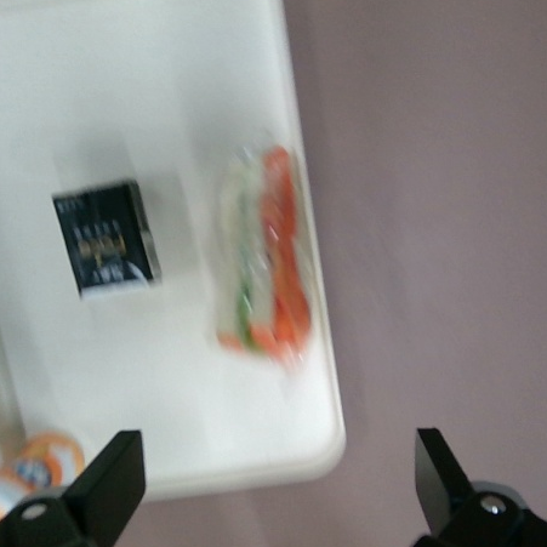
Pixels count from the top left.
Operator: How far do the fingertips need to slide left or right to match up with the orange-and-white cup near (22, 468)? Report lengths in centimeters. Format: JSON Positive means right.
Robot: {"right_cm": -19.2}
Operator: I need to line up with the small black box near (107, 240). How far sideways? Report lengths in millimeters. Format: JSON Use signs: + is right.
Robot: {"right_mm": -129}
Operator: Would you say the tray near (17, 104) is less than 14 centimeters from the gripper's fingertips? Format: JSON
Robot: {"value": false}
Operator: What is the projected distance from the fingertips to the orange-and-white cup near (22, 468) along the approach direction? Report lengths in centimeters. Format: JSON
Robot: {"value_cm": 15.1}
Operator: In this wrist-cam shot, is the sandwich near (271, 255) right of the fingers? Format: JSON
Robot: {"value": false}
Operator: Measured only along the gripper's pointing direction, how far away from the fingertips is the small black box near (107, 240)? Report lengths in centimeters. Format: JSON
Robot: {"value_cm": 16.5}
